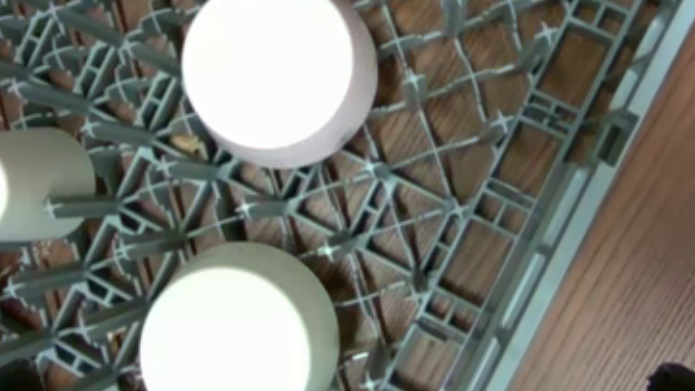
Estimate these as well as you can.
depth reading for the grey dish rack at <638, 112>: 31.6 centimetres
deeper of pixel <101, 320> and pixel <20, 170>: Pixel <101, 320>
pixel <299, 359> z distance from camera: 34.3 centimetres
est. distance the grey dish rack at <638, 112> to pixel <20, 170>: 33.7 centimetres
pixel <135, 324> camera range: 43.9 centimetres
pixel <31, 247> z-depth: 45.0 centimetres
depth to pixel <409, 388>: 42.1 centimetres
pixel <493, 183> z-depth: 41.0 centimetres
